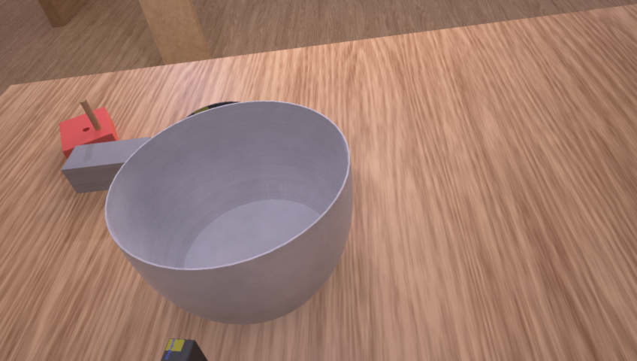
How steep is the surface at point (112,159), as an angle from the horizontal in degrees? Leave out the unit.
1
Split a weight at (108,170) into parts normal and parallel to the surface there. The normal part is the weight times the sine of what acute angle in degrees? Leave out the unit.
0
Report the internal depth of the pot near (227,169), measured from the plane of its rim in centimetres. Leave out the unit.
10.7
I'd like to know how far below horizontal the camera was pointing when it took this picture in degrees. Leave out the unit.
42
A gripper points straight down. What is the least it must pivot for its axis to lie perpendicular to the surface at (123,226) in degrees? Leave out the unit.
87
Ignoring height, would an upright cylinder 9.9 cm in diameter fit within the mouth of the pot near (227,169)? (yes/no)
yes
